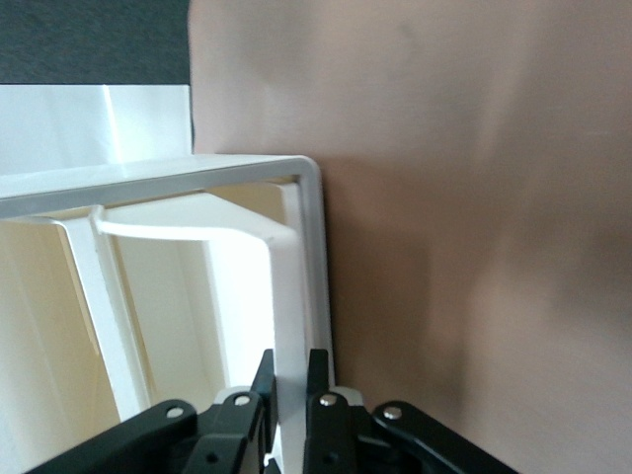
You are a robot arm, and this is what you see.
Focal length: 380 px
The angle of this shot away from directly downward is 64 deg.
